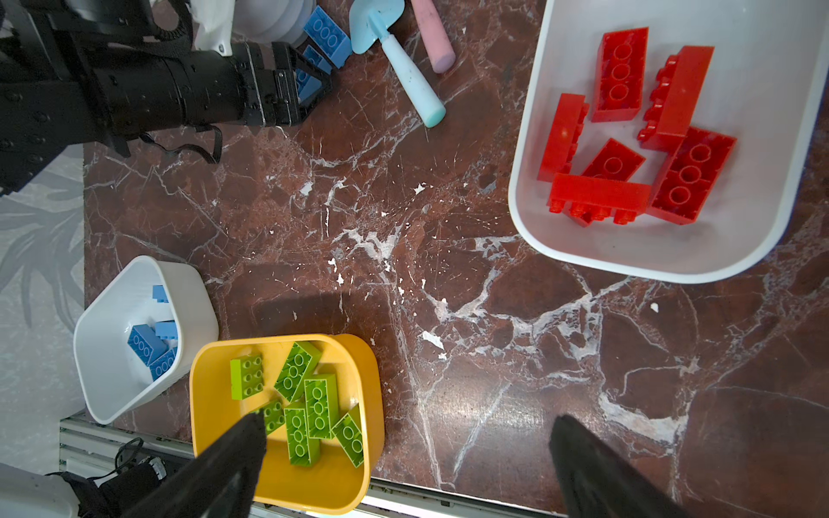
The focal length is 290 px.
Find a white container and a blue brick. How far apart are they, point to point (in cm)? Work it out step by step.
White container: pixel (119, 385), depth ≈ 47.9 cm
Blue brick: pixel (148, 346), depth ≈ 46.1 cm
Offset across the image ≈ 9.1 cm
Depth offset = 47.9 − 46.1 = 1.8 cm
Total distance = √(offset across the image² + depth offset²) = √(9.1² + 1.8²) = 9.3 cm
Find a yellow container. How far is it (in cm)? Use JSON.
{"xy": [326, 488], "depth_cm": 31.1}
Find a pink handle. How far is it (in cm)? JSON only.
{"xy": [433, 33], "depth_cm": 30.4}
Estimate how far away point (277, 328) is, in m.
0.399
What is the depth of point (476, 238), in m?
0.307
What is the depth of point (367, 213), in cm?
35.3
